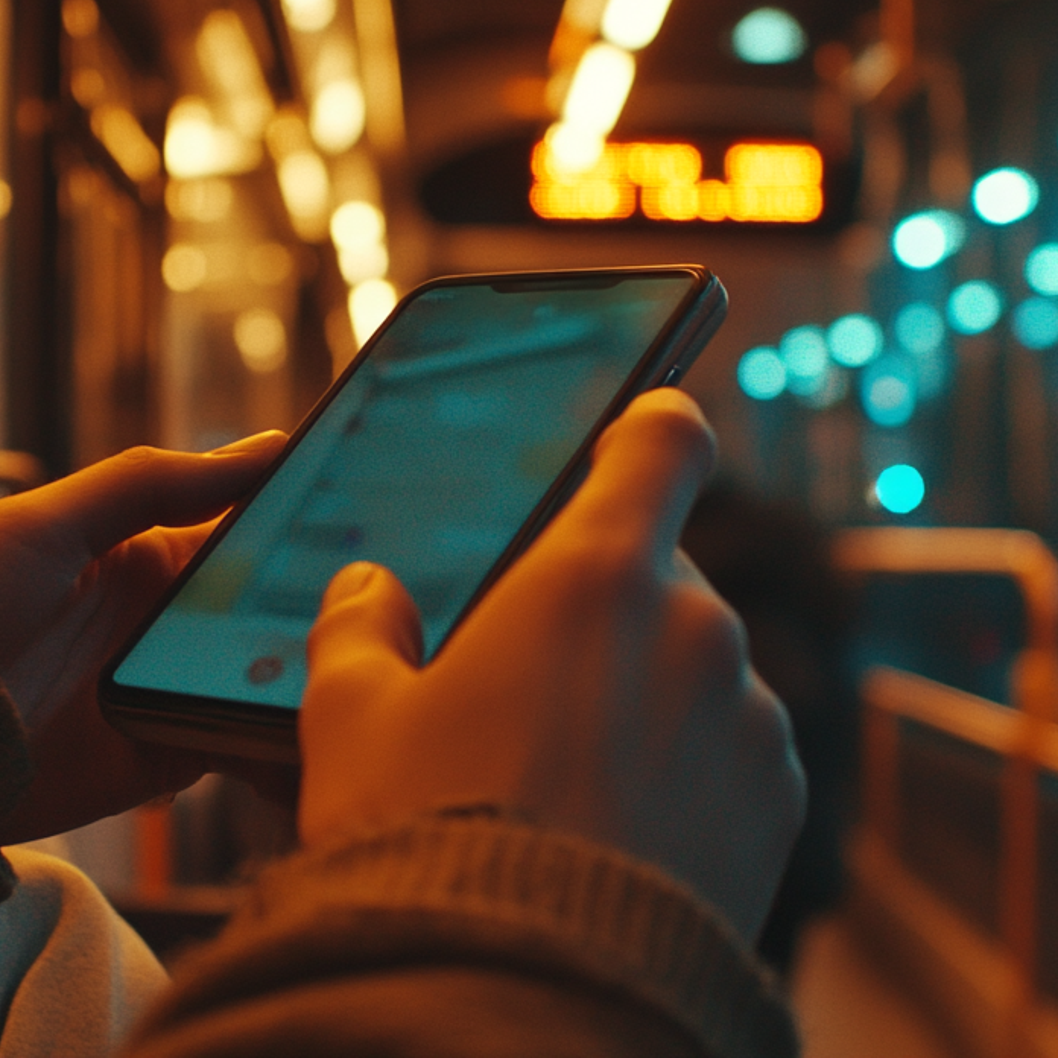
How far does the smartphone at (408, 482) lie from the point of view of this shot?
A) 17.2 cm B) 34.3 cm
B
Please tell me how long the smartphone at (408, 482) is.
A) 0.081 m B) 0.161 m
B
